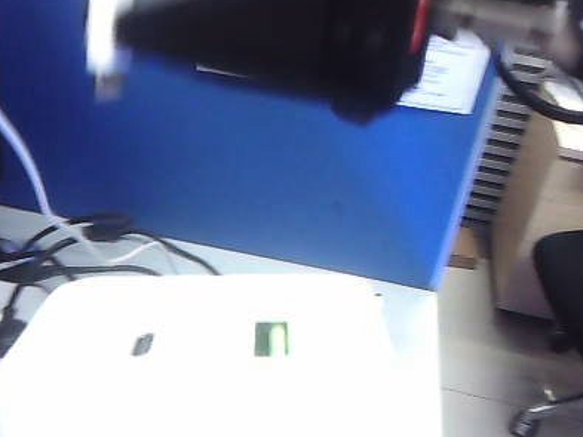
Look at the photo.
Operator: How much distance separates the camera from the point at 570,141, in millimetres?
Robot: The point at 570,141 sits about 1673 mm away.
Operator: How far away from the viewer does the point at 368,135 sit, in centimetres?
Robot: About 74.2 cm from the camera.
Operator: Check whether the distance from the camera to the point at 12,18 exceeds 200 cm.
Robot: no
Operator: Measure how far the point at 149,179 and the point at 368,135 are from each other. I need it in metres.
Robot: roughly 0.272 m
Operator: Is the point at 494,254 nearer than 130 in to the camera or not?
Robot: yes
